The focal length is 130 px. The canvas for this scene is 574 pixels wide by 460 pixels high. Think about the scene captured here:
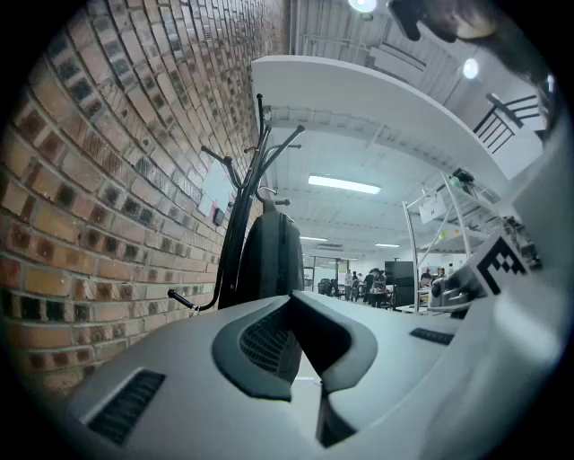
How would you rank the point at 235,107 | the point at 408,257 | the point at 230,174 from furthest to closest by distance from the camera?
1. the point at 408,257
2. the point at 235,107
3. the point at 230,174

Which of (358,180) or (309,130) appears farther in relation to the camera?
(358,180)

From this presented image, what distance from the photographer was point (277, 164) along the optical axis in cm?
207.7

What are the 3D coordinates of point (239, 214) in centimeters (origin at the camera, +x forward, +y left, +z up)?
(35.0, 13.0, 4.1)

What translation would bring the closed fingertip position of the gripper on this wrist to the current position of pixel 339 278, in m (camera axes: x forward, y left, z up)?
(3.594, -1.515, -1.396)

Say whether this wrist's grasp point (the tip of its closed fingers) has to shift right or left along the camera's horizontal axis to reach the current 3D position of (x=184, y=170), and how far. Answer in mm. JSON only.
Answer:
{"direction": "left", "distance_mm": 416}

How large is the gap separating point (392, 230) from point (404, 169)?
92.05 inches

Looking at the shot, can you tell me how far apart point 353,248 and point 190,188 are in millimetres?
3946

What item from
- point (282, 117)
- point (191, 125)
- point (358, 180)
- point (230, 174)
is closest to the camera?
point (230, 174)

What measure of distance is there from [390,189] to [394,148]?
976mm

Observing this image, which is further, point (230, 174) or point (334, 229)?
point (334, 229)

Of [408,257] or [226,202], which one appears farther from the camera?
[408,257]

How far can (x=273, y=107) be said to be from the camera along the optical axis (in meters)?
1.233

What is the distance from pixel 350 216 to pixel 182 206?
11.531ft

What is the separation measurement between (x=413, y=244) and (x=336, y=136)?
59.86 inches

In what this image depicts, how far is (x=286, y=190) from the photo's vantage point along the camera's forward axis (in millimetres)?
2720

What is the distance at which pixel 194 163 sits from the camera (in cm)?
48.1

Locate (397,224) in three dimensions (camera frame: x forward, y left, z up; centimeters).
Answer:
(317.8, -308.1, 15.2)

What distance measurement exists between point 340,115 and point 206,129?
4.819 ft

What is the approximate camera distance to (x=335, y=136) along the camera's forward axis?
4.747ft

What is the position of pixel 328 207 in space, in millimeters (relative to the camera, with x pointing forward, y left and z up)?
(3031, -951, 521)

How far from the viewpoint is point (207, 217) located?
0.652 meters

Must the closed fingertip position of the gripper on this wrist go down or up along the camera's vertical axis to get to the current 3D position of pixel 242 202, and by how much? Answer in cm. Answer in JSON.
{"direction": "up", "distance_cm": 12.9}

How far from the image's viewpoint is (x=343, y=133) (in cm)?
136.5

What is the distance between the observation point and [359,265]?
3.765m

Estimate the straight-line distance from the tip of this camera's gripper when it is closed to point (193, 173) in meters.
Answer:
0.633

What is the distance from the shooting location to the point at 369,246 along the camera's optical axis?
3.560 meters
